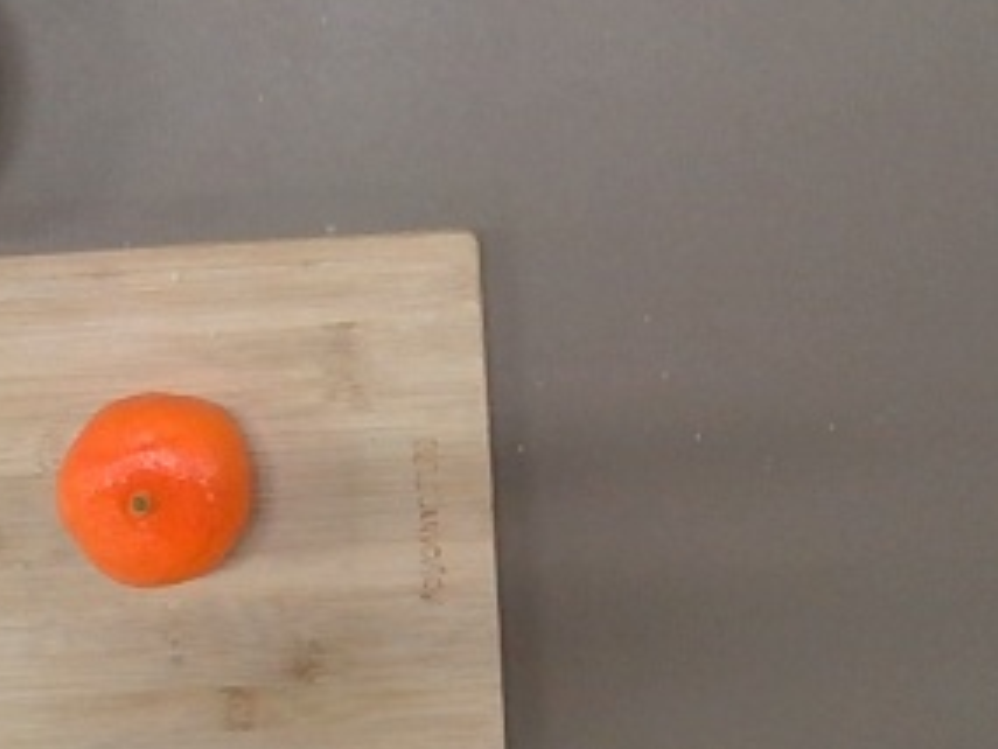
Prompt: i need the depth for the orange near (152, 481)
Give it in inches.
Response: 20 inches

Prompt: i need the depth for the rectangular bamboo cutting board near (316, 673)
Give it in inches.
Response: 22 inches

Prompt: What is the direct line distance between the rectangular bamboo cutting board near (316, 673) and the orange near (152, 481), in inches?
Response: 5 inches

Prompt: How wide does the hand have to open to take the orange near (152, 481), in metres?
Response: 0.07 metres

